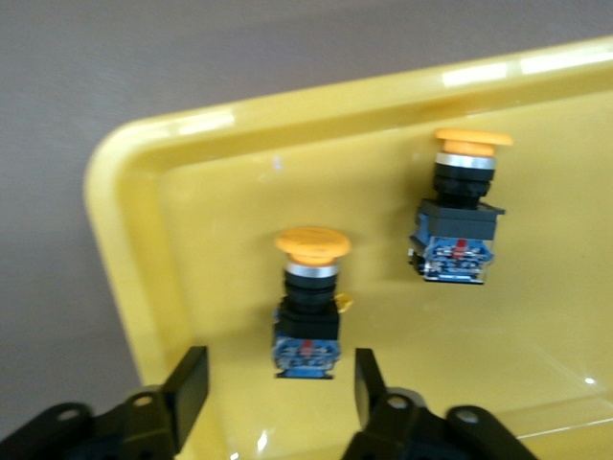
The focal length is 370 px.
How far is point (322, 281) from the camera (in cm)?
18.7
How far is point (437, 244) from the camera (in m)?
0.19
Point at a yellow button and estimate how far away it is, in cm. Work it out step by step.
Position in the image: (311, 246)
Edges: (277, 246), (350, 246)
Span in the image = 350 - 277 = 73 px
True span ≈ 3.6 cm
Distance = focal length * true span / span in the image = 370 * 3.6 / 73 = 18.2 cm
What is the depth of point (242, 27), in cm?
18.9
